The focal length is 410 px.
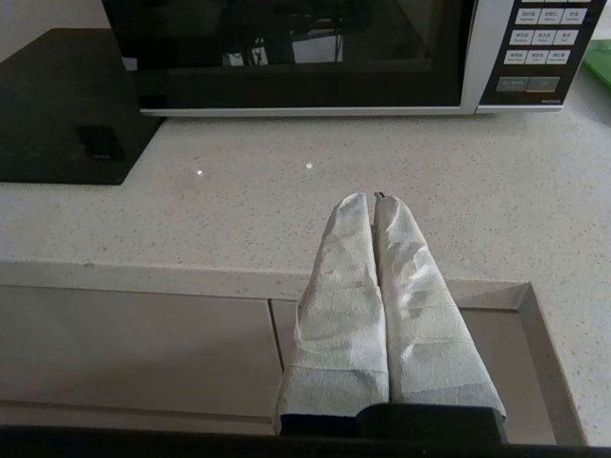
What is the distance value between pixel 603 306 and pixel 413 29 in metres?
0.306

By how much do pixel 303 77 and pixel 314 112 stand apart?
0.044 m

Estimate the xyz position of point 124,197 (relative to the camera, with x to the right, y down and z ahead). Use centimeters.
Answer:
(-18.0, -3.1, 41.9)

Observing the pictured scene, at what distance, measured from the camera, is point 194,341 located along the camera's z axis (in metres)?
0.427

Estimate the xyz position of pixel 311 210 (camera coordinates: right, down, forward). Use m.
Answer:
(0.006, -0.017, 0.382)

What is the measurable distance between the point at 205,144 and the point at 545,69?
14.94 inches

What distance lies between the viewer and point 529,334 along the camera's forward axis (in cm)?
30.7

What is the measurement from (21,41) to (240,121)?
0.506 meters

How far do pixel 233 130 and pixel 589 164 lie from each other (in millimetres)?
388

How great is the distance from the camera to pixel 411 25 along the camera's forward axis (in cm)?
40.4

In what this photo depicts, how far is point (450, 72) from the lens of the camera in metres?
0.434

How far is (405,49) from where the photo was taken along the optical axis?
0.421 m

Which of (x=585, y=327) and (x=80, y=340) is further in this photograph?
(x=80, y=340)

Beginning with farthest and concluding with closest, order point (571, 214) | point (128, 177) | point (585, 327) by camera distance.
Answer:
point (128, 177) → point (571, 214) → point (585, 327)

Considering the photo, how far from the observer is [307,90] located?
46.0 cm

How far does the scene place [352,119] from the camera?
48.9 cm

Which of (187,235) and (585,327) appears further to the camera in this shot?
(187,235)

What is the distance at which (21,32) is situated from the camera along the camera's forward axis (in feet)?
2.508

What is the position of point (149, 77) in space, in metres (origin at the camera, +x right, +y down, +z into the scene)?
(-0.171, -0.166, 0.459)

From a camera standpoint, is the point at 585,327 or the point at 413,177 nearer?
the point at 585,327

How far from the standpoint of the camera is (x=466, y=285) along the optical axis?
0.320 m

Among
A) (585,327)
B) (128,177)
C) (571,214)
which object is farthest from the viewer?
(128,177)

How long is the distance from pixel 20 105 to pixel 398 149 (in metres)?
0.499
